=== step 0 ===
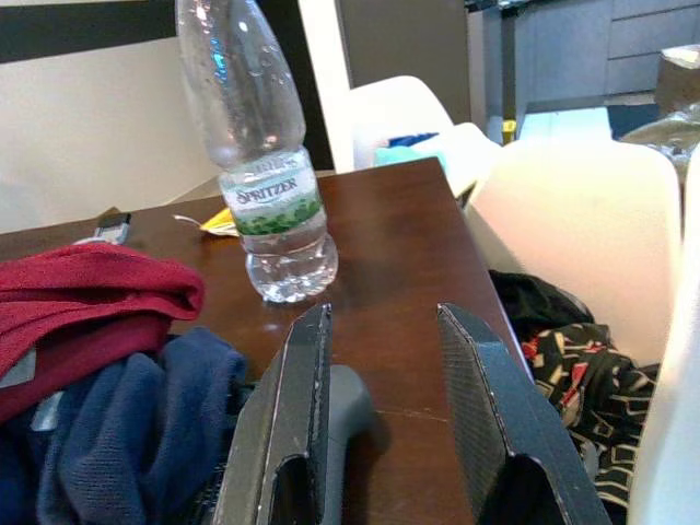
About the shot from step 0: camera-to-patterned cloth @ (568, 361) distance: 0.490 m
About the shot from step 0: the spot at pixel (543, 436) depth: 0.067 m
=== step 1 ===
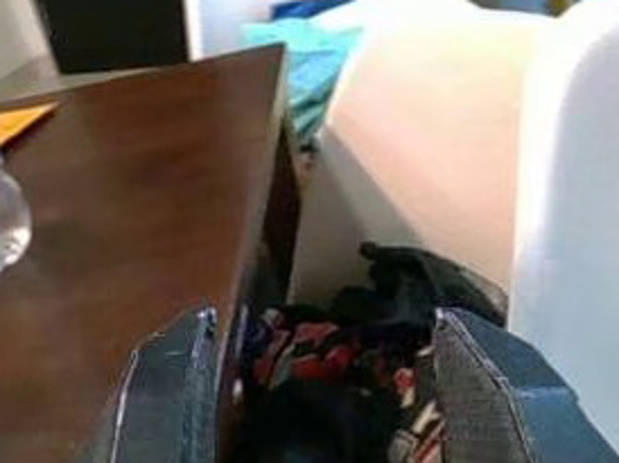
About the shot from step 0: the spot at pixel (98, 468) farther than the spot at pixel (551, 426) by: 0.104 m
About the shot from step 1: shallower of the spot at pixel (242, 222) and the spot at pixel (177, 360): the spot at pixel (177, 360)
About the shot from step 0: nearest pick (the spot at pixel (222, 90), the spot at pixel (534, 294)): the spot at pixel (222, 90)
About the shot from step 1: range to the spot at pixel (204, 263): 0.463 m
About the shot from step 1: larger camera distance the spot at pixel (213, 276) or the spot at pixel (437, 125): the spot at pixel (437, 125)
